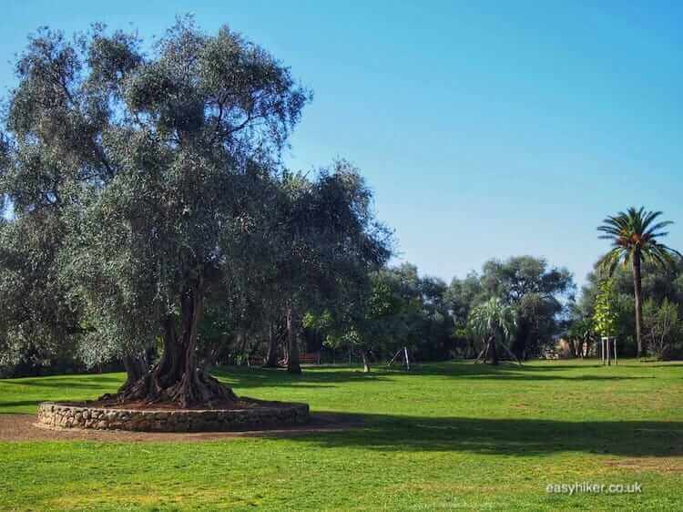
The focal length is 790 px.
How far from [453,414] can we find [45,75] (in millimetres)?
17844

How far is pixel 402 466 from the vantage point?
639 inches

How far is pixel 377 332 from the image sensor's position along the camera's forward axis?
62.5 meters

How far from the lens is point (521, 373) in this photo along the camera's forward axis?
6109 centimetres

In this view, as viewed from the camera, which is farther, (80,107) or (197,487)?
(80,107)

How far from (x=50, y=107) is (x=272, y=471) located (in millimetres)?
14980

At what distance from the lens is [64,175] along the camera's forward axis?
80.1 ft

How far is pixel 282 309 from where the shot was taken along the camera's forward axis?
81.7 feet

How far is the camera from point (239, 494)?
13.0m

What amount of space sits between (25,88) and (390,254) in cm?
1305

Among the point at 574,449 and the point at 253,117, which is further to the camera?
the point at 253,117

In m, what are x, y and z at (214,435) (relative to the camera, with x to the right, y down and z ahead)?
(-3.49, 4.94, 21.80)

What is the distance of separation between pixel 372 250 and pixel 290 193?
12.1ft

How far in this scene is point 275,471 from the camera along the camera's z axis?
15.6 metres

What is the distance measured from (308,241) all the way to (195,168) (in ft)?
13.7

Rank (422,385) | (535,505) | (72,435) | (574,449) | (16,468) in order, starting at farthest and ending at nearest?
(422,385)
(72,435)
(574,449)
(16,468)
(535,505)

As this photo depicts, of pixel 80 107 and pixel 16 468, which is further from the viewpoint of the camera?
pixel 80 107

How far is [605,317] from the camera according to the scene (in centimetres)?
7262

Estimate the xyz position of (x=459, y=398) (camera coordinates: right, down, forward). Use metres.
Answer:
(5.26, 6.35, 35.41)

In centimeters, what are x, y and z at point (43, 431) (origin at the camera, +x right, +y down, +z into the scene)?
(-862, 506, 2294)

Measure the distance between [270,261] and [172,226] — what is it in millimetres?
2808

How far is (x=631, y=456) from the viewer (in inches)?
680

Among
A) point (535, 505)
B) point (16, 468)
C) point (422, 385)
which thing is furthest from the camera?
point (422, 385)
